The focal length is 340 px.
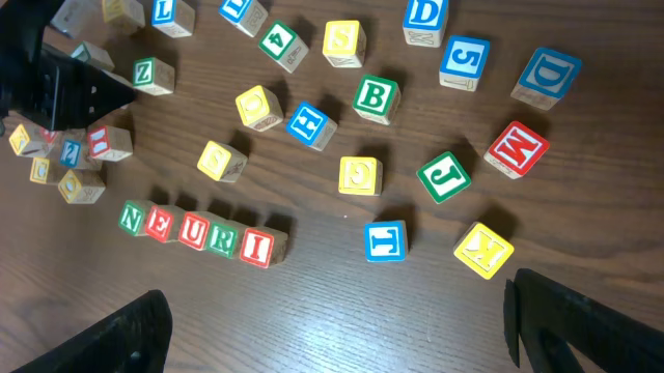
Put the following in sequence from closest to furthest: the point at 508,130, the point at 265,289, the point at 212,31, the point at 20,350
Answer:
the point at 508,130 → the point at 265,289 → the point at 212,31 → the point at 20,350

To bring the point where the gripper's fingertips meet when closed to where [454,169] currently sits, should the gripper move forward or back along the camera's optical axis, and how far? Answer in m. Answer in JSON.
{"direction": "forward", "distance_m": 0.156}

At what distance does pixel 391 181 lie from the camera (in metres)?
0.295

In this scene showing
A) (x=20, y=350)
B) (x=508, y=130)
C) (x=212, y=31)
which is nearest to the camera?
(x=508, y=130)

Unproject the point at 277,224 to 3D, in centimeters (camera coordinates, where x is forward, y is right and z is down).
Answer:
(32.9, -5.0, 3.9)

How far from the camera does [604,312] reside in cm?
6.6

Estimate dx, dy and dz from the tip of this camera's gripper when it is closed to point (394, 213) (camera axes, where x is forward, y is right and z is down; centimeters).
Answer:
(19.8, 5.8, -0.9)

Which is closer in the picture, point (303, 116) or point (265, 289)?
point (303, 116)

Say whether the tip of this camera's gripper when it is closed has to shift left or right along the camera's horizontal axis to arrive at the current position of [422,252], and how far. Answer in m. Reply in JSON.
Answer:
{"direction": "right", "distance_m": 0.079}

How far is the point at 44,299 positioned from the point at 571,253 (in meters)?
0.586

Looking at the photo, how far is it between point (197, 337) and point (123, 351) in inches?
12.37

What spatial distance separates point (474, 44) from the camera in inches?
9.91

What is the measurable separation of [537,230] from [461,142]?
90 millimetres

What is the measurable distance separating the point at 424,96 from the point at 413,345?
8.34 inches

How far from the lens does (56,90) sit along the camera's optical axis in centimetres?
30.1

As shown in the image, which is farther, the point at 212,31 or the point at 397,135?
the point at 212,31

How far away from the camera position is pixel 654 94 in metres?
0.239

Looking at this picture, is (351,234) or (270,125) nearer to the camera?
(351,234)

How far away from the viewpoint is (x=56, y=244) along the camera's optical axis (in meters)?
0.429

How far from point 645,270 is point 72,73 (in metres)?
0.494

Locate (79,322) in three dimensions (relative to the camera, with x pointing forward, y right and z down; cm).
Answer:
(40.7, -30.5, 16.9)

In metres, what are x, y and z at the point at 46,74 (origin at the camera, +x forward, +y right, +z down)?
(0.300, -0.255, -0.100)

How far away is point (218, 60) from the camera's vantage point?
36.5 centimetres

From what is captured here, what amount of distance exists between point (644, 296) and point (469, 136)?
164 mm

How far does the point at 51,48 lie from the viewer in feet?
1.081

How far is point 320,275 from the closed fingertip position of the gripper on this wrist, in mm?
222

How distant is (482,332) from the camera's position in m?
0.264
